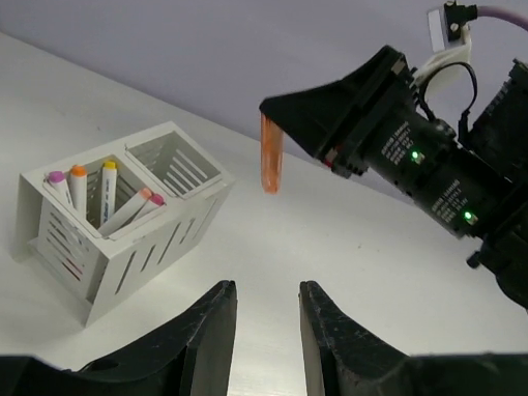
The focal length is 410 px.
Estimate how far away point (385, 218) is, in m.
0.805
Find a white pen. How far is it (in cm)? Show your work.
Location: (108, 196)
Edges: (107, 221), (109, 161)
Size in the image = sqrt((109 - 107)^2 + (221 - 161)^2) = 60 px
True size ≈ 6.1 cm
Depth = focal length * true size / size in the image = 410 * 6.1 / 60 = 41.7 cm
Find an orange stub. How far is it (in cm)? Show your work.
Location: (271, 133)
Edges: (272, 121), (272, 193)
Size in the image = 193 - 121 = 72 px
True size ≈ 6.4 cm
Depth = focal length * true size / size in the image = 410 * 6.4 / 72 = 36.4 cm
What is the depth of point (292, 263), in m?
0.603
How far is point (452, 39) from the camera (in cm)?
30.2
